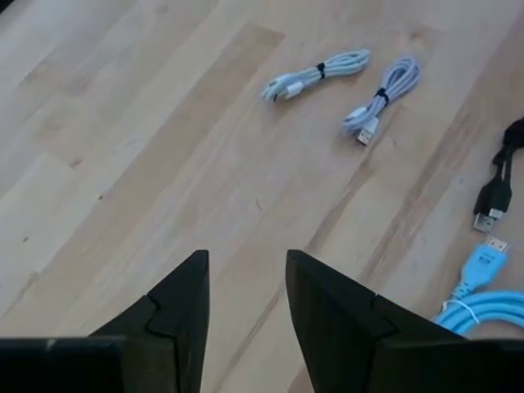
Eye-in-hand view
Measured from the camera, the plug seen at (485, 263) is 263mm away.
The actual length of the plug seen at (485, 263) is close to 56mm.
